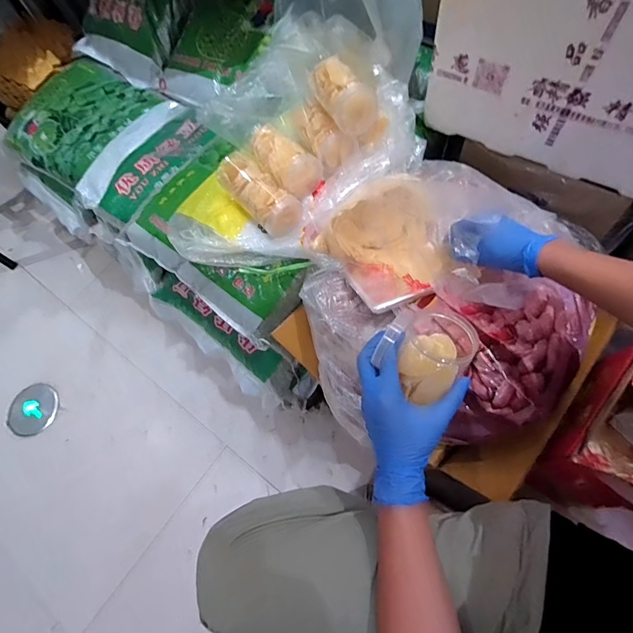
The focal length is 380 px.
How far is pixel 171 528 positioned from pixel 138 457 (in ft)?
0.743

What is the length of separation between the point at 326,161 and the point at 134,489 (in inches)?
40.06

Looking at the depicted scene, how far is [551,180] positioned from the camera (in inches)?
28.33

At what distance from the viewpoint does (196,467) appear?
110.9 centimetres

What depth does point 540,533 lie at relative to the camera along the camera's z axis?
43.6 centimetres

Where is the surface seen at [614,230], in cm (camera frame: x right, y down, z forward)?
(55.6, -16.0, 71.5)

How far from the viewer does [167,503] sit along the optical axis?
42.28 inches

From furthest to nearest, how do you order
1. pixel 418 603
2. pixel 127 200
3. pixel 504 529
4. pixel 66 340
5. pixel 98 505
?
pixel 66 340
pixel 98 505
pixel 127 200
pixel 504 529
pixel 418 603

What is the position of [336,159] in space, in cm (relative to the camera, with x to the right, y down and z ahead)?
(3.5, -28.1, 68.8)

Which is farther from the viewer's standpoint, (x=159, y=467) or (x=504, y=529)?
(x=159, y=467)

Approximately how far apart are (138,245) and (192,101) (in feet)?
1.438

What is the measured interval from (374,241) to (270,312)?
0.767 feet

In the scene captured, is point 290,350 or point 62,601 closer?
point 290,350

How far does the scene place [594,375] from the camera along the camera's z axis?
0.654 meters

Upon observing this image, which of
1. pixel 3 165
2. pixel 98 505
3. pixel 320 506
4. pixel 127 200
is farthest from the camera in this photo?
pixel 3 165

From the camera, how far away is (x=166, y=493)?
1084mm

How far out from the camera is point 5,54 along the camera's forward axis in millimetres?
1185

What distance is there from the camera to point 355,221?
64.2 centimetres

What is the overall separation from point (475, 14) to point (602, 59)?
18.6cm

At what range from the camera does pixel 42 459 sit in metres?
1.128

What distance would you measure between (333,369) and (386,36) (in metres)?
0.602

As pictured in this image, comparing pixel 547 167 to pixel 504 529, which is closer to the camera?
pixel 504 529

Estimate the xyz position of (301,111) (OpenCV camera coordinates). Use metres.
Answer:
(-0.029, -0.388, 0.728)
